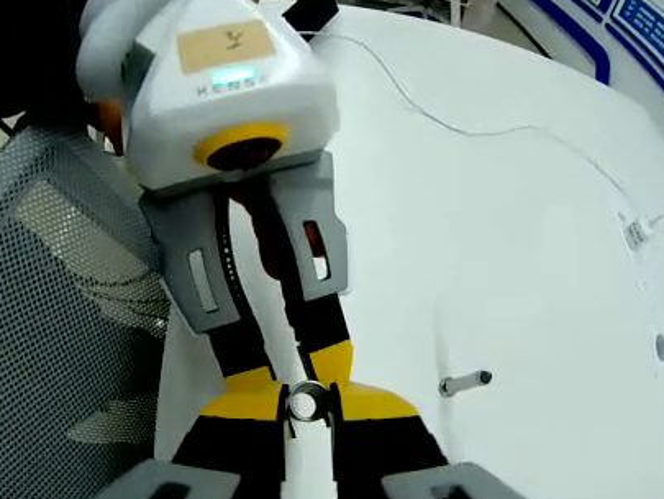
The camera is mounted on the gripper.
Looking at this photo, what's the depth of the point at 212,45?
7.6 cm from the camera.

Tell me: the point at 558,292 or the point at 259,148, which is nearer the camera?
Pretty sure it's the point at 259,148.

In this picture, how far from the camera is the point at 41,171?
Roughly 15.6 cm.

